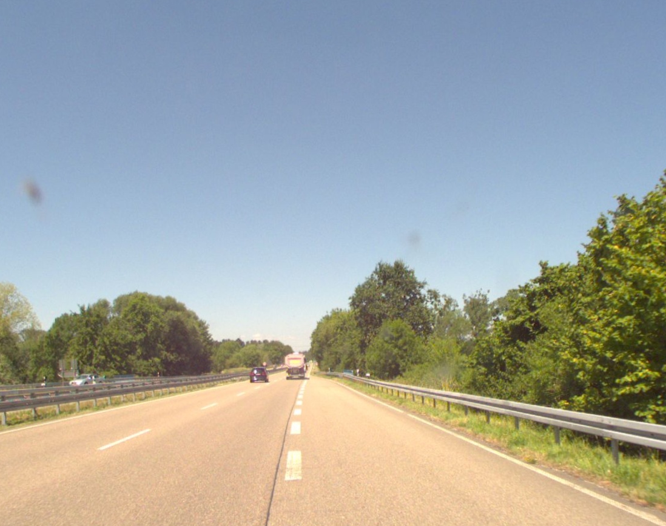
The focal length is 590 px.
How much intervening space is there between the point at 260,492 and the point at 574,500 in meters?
3.58

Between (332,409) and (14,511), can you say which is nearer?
(14,511)

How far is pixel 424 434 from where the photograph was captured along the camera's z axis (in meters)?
13.2

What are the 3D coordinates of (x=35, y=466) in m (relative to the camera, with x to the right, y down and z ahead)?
(-4.82, 3.21, 8.67)

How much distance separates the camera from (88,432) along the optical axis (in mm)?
13776

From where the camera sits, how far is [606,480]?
7.69 meters

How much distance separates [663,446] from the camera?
7555 mm

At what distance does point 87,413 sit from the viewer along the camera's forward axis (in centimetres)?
2017

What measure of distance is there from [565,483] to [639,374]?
9.99ft

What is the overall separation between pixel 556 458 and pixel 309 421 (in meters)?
8.56

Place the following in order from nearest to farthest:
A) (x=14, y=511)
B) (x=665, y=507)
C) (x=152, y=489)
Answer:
1. (x=14, y=511)
2. (x=665, y=507)
3. (x=152, y=489)

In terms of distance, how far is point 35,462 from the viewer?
29.9 feet

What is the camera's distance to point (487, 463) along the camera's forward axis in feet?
29.9

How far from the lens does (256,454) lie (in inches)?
393

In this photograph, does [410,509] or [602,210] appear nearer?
[410,509]

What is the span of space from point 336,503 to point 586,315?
7666 mm

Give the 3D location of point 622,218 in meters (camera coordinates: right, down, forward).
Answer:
(4.97, -0.67, 11.17)

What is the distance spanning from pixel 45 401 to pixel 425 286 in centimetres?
4689

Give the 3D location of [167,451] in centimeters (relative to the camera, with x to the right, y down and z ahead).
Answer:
(-315, 348, 1046)

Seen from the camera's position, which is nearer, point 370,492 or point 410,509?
point 410,509

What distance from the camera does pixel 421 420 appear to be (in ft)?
54.2

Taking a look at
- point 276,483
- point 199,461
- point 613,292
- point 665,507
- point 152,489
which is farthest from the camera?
point 613,292

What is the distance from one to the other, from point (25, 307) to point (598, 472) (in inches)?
2341
